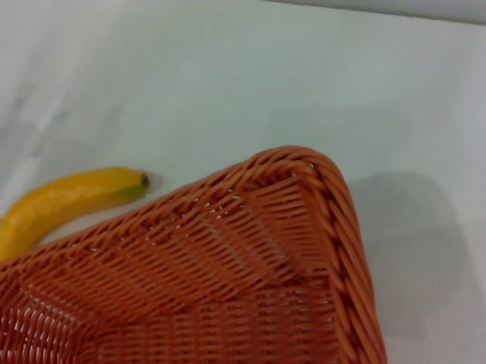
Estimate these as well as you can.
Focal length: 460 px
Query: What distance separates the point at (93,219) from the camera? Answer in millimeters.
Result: 425 millimeters.
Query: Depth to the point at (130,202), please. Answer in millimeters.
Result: 414 millimeters.
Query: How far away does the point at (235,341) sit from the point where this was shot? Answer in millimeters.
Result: 314 millimeters.
